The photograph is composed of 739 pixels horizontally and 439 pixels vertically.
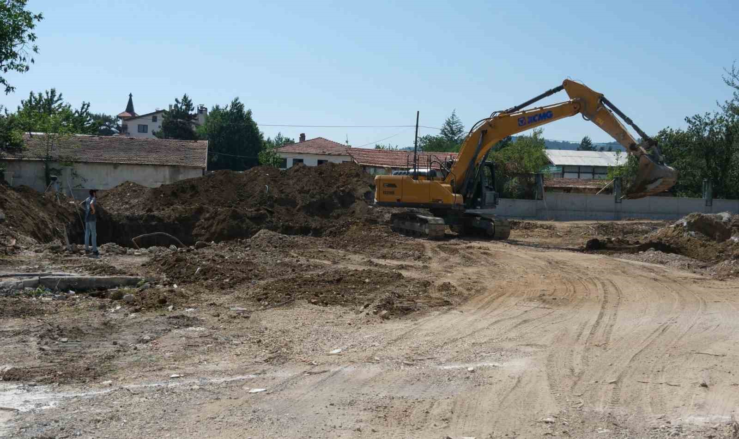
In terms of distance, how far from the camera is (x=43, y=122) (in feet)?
121

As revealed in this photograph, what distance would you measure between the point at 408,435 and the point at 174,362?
3.20m

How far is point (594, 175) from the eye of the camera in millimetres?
63812

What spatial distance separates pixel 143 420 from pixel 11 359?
274 centimetres

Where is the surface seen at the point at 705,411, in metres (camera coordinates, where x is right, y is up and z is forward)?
(2.90, -1.65, 5.98)

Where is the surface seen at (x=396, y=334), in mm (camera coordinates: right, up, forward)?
(357, -1492, 9008)

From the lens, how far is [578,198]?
33.8 m

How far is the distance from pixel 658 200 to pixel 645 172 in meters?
17.4

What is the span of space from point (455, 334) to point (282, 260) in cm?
676

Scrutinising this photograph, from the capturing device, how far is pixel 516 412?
19.6 ft

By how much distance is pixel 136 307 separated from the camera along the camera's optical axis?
10.2 meters

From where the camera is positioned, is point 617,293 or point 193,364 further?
point 617,293

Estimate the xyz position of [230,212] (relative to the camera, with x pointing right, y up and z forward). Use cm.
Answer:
(-481, 25, 2394)

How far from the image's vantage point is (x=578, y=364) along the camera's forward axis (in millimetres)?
7520

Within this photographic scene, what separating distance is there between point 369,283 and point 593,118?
10690 millimetres

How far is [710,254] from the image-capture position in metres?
17.8

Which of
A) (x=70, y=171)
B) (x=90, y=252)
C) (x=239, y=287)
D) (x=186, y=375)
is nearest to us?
(x=186, y=375)

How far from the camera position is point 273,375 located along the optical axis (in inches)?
278

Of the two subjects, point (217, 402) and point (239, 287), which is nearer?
point (217, 402)

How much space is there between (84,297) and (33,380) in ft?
14.2

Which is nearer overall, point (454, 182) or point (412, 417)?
point (412, 417)

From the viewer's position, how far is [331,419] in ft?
19.0

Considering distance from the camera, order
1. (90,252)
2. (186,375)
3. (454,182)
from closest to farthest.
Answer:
1. (186,375)
2. (90,252)
3. (454,182)
